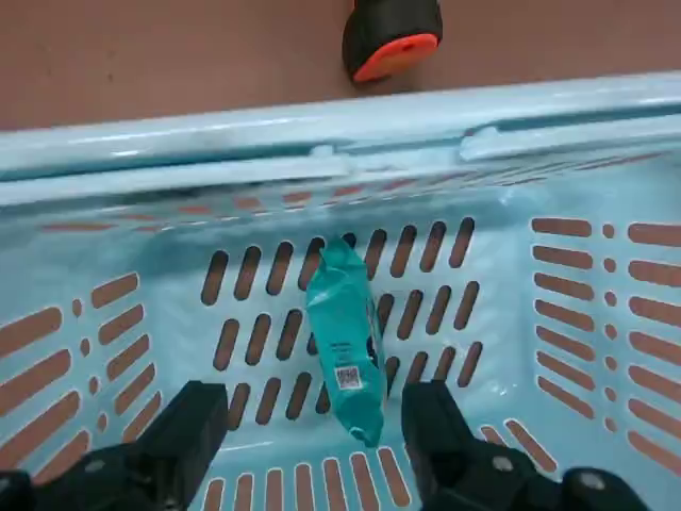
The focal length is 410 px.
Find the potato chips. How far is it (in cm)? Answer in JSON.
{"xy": [347, 357], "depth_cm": 25.0}
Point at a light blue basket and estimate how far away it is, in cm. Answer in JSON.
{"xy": [318, 127], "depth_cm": 9.9}
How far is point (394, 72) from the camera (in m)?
0.261
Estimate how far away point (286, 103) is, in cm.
26.6
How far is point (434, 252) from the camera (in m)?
0.296
